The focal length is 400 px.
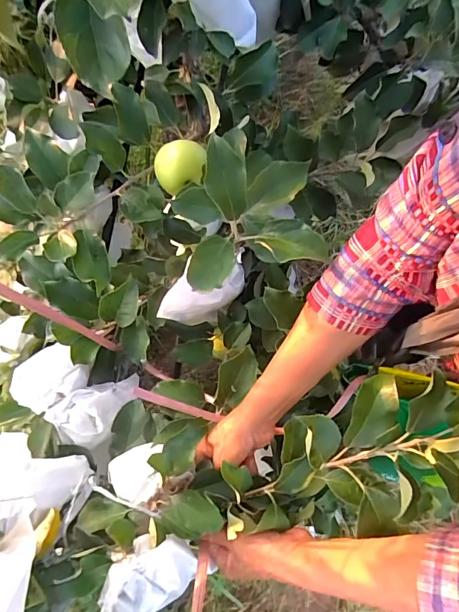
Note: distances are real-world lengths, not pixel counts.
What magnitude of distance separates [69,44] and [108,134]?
6.96 inches

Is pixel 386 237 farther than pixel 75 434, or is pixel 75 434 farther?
pixel 75 434

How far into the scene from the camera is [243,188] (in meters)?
0.368

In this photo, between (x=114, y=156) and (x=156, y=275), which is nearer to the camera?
(x=114, y=156)

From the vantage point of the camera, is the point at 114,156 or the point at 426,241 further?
the point at 114,156

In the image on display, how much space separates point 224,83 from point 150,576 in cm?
50.4

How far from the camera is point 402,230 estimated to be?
32.7 cm

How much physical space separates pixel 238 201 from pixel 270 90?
0.185 m

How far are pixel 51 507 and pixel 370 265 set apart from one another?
389mm

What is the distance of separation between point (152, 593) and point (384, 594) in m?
0.203

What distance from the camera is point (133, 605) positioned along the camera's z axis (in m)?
0.354

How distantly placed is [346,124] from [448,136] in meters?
0.225

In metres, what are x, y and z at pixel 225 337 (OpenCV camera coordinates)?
(-0.005, 0.045, 0.552)

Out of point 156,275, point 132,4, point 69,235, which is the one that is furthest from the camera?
point 156,275

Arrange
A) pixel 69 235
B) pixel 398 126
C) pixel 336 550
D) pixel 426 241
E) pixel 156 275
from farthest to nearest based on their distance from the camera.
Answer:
pixel 156 275, pixel 398 126, pixel 69 235, pixel 336 550, pixel 426 241

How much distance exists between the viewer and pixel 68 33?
267mm

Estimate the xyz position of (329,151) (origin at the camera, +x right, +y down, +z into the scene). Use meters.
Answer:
(0.113, -0.172, 0.459)

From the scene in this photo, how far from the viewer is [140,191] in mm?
458

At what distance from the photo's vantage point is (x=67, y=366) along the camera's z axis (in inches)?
19.73

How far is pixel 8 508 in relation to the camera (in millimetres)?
392

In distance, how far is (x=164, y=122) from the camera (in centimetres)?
47.7

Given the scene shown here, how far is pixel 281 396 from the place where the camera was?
16.76 inches

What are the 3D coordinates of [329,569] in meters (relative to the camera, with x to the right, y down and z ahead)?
(0.090, 0.238, 0.352)
